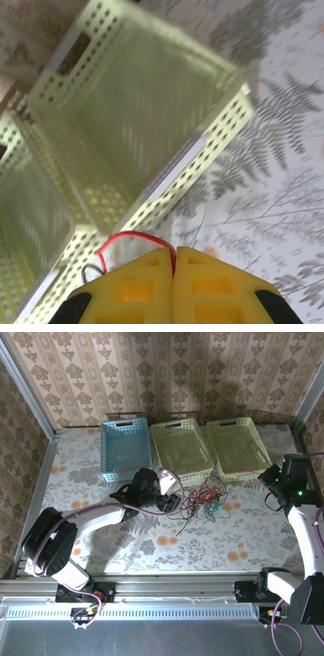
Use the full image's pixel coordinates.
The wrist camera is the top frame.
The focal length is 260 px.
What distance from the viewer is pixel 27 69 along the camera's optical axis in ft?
1.540

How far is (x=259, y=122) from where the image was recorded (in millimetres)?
287

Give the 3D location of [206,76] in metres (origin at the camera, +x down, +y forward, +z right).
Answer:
(-0.108, 0.330, 0.057)

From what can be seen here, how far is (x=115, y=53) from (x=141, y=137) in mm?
169

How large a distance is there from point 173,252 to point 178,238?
0.236m

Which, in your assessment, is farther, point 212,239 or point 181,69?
point 181,69

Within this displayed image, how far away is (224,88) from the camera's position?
315 mm

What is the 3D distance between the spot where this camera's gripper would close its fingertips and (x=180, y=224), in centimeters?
22.6

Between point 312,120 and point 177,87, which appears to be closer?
point 312,120

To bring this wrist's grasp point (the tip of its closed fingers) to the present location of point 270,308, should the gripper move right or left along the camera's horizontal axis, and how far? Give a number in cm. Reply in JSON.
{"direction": "right", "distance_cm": 2.0}

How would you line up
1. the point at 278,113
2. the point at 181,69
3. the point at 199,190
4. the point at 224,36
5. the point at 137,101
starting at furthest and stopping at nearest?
the point at 137,101, the point at 181,69, the point at 224,36, the point at 199,190, the point at 278,113

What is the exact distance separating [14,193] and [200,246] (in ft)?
1.346

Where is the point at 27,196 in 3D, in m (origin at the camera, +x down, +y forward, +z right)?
(0.064, 0.501, -0.254)

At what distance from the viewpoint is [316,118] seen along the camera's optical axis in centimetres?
25.5

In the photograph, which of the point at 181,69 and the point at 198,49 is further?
the point at 181,69

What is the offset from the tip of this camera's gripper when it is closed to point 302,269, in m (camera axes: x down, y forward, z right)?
(0.063, 0.142, 0.125)

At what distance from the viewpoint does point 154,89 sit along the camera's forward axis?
0.380m

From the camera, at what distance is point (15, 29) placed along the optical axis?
1.357ft

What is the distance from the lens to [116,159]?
0.393m

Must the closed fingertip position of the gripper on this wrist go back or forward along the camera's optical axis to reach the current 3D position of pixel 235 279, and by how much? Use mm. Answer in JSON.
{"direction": "back", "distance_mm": 26}

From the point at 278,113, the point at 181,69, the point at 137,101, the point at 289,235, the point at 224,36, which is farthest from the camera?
the point at 137,101

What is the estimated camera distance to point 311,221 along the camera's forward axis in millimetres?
240

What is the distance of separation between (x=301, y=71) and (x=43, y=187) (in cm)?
43.9

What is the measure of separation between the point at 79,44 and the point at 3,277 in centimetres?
38.6

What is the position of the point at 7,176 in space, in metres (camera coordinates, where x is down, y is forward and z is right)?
(0.028, 0.517, -0.300)

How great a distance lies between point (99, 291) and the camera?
6.4cm

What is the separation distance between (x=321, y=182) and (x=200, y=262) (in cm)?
21.4
